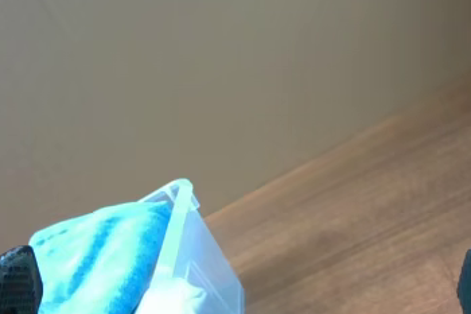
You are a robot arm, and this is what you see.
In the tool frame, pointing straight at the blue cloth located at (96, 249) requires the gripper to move down.
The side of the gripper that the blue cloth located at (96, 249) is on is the left.
